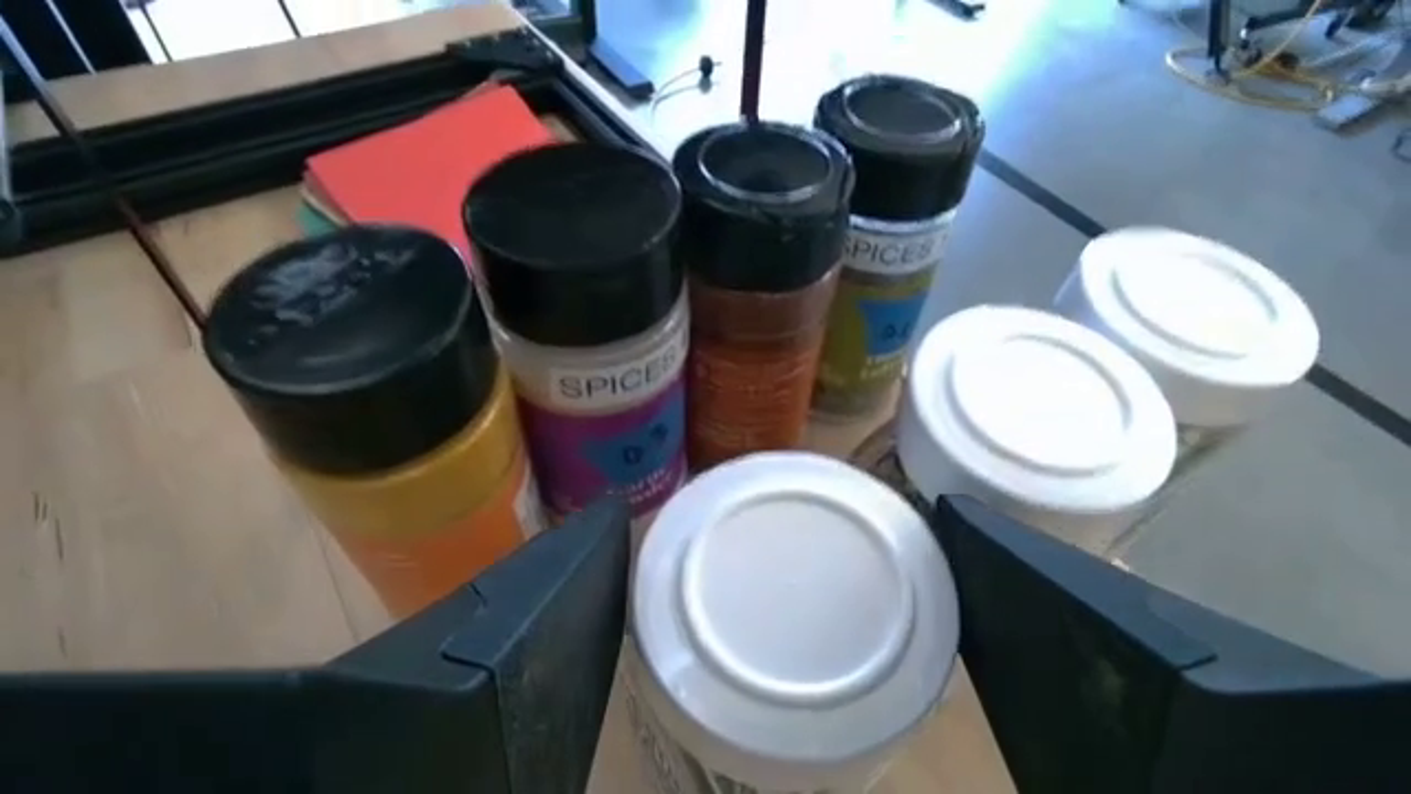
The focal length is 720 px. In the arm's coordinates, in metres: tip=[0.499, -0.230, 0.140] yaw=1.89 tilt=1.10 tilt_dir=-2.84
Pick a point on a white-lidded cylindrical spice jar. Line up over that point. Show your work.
White-lidded cylindrical spice jar: pixel (777, 594)
Where the gripper would land: (788, 522)
Gap right in the picture ≈ -0.003 m
Gap up in the picture ≈ -0.017 m
Picture right, in the arm's axes = (cos(yaw), sin(yaw)) = (cos(1.89), sin(1.89)) = (-0.314, 0.949)
Picture up, in the arm's axes = (-sin(yaw), cos(yaw)) = (-0.949, -0.314)
Move = gap right × picture right + gap up × picture up = -0.003 × (-0.314, 0.949) + (-0.017) × (-0.949, -0.314) = (0.017, 0.002) m
Target = tip + move = (0.499, -0.230) + (0.017, 0.002) = (0.516, -0.228) m
Length of the move = √(0.017² + 0.002²) = 0.017 m
Lined up already (within 0.02 m)? 0.017 < 0.02, so yes
